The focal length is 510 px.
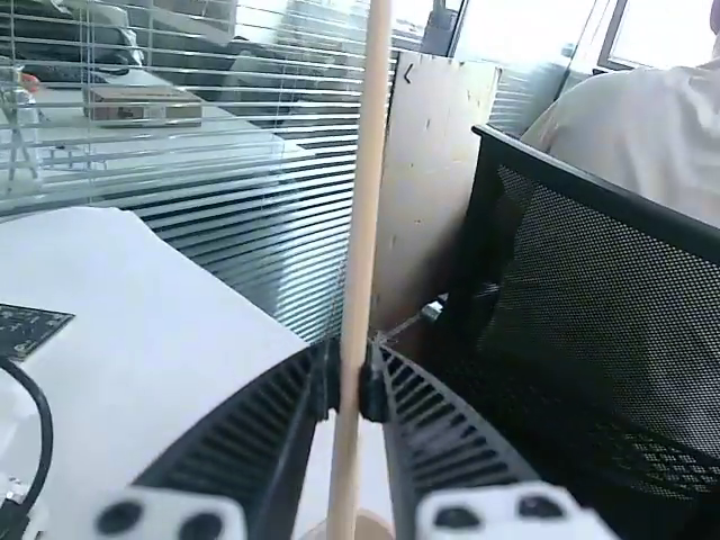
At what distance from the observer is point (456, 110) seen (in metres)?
1.087

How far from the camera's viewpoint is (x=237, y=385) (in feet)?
1.381

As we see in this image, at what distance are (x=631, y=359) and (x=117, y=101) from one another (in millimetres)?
728

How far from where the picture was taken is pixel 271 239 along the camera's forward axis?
3.144ft

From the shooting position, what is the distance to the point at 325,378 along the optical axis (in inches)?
4.74

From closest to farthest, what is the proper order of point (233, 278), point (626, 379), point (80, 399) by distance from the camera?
point (80, 399) < point (626, 379) < point (233, 278)

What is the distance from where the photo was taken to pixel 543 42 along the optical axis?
134.5 cm

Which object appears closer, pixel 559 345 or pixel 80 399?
pixel 80 399

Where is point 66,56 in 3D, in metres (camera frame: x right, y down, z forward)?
(-0.371, -0.261, 0.619)

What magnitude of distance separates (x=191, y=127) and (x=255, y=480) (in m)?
0.779

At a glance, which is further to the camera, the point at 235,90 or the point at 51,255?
the point at 235,90

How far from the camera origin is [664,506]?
2.005 feet

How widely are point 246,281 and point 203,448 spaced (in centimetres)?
88.3

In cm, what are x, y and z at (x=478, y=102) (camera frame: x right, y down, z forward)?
(24.0, -37.5, 114.0)

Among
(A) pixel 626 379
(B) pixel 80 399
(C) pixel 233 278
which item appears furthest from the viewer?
(C) pixel 233 278

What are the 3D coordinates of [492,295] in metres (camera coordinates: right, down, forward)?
(0.172, 0.036, 0.724)

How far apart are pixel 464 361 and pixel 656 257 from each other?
328 millimetres

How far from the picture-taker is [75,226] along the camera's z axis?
0.556 m

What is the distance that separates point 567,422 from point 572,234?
0.255 m

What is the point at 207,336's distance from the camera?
46.1 centimetres

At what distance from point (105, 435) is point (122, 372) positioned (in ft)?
0.201

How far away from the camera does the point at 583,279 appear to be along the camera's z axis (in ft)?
1.971
